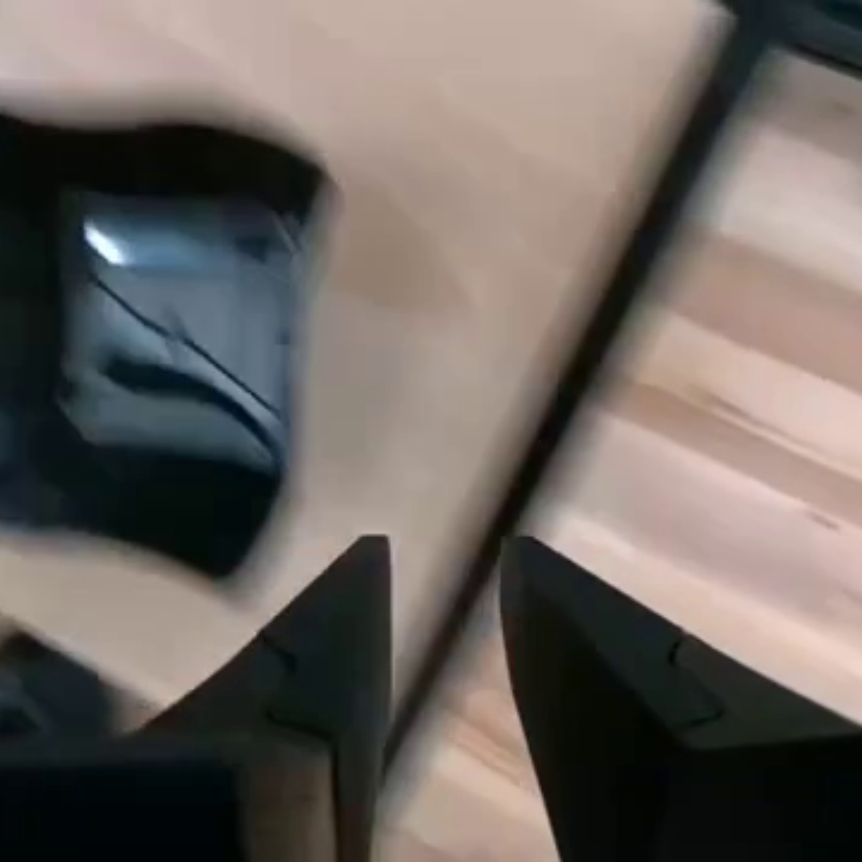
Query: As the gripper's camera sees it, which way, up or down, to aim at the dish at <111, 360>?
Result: up
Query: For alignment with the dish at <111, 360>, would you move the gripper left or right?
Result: left
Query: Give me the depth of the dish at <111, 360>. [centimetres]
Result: 15.9
